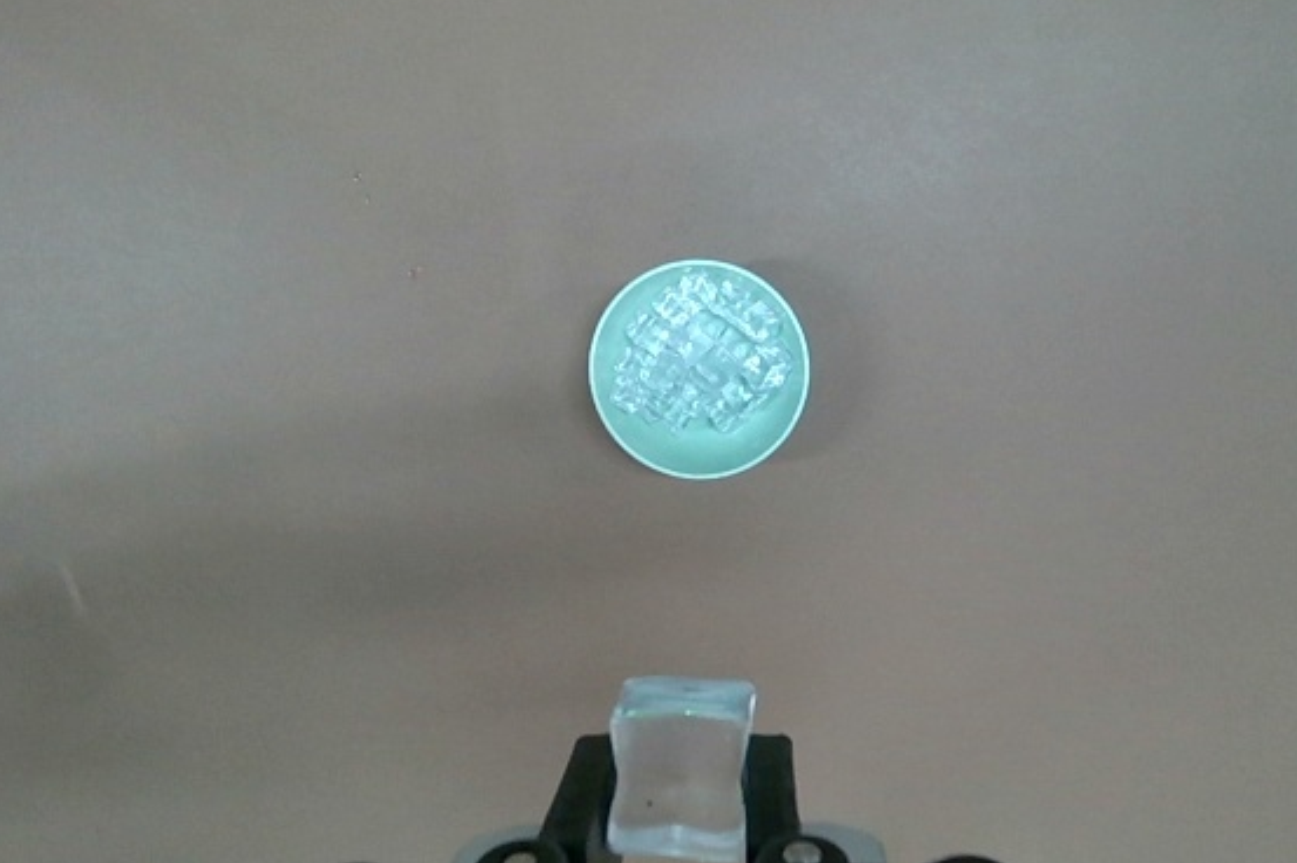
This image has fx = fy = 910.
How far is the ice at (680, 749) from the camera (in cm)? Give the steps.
Physical size ≈ 3.1 cm
Opposite edges: (675, 857), (684, 679)
Apparent size = √((684 − 675)² + (857 − 679)²) = 178 px
Distance = focal length × physical size ÷ apparent size = 910 × 3.1 ÷ 178 = 15.8 cm
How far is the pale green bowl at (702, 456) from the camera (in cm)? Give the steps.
Physical size ≈ 13.4 cm
Opposite edges: (698, 261), (698, 479)
Apparent size = 479 − 261 = 218 px
Distance = focal length × physical size ÷ apparent size = 910 × 13.4 ÷ 218 = 55.9 cm
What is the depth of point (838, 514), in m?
0.619
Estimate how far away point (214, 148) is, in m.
0.575
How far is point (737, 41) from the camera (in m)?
0.553
